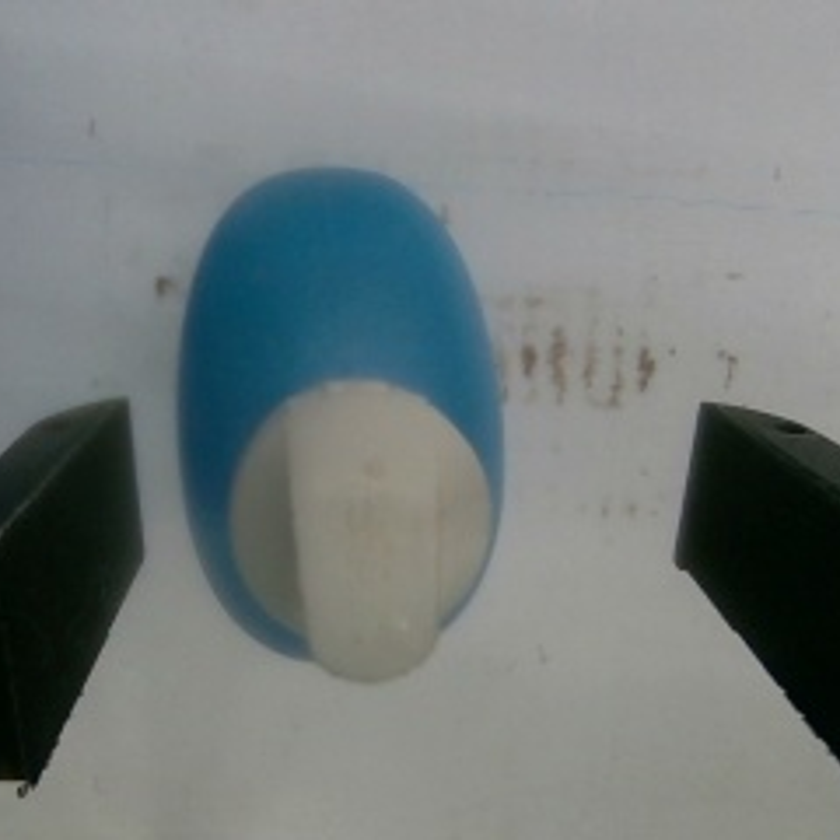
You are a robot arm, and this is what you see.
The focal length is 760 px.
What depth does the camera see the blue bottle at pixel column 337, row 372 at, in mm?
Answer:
I'd say 101 millimetres.
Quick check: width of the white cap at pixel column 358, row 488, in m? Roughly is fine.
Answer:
Just about 0.03 metres.
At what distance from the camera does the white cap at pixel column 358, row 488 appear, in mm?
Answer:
Somewhere near 88 millimetres.
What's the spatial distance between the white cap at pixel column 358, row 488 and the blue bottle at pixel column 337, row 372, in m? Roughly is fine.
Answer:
It's about 0.02 metres.
